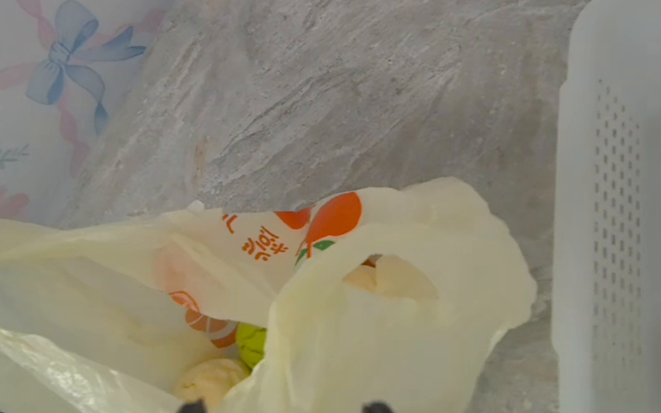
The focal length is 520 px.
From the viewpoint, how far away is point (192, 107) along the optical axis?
62.6cm

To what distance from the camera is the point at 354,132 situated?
50.3 centimetres

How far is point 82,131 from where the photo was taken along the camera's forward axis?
0.756m

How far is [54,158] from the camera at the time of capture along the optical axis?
741 millimetres

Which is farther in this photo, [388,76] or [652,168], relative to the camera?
[388,76]

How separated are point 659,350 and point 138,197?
1.735ft

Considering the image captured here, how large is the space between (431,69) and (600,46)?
178mm

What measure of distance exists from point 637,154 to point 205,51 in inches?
19.11

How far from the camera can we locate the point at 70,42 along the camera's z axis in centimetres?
68.5

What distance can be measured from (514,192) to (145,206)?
418 millimetres

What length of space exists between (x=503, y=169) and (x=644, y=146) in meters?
0.097

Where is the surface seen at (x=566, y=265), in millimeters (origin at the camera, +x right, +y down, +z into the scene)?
(125, 28, 294)

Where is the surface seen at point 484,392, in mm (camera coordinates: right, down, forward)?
(107, 120, 396)

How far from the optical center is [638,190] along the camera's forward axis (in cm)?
35.8

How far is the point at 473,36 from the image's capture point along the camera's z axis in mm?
469

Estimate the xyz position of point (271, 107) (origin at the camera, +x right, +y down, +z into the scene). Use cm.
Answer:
(-6.8, -10.4, 56.2)

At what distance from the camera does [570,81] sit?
0.315 meters

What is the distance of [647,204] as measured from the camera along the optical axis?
0.362 m

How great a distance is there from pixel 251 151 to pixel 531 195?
28.5 cm
